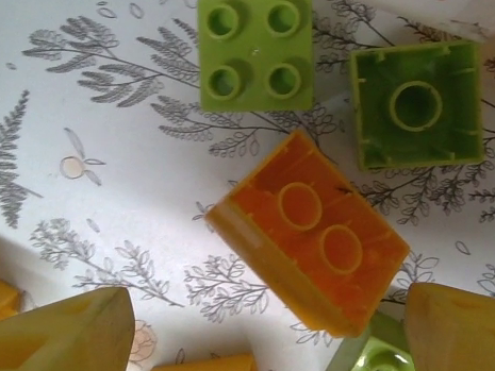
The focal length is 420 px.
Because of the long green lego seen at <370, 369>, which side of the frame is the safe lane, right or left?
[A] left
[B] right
[A] left
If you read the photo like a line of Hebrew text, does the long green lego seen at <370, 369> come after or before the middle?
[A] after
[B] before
[B] before
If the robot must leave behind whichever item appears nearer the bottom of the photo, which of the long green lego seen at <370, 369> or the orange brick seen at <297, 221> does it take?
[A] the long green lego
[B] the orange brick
[B] the orange brick
